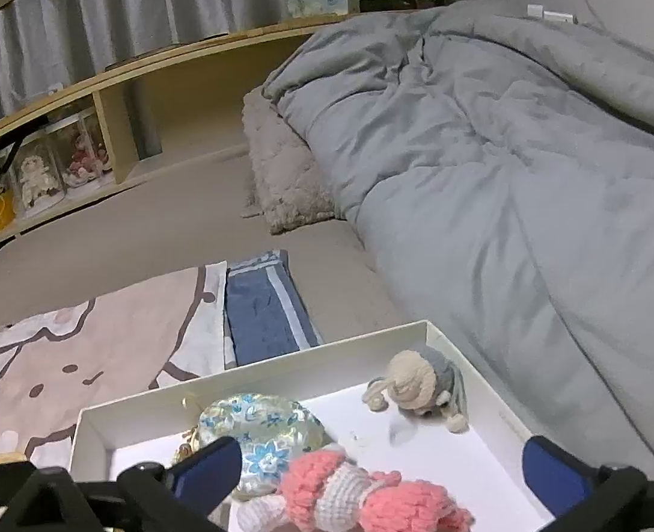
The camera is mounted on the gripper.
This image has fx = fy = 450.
The distance between the lens and the surface at (210, 165) is 1.03 meters.
The surface at (128, 194) lies at roughly 0.99 meters from the camera.
Between the surface at (217, 293) and the surface at (105, 128), the more distant from the lens is the surface at (105, 128).
Looking through the camera, the surface at (84, 298) is about 0.63 meters away.
The surface at (392, 364) has a depth from the camera of 0.34 meters.
The depth of the surface at (138, 281) is 0.65 meters.
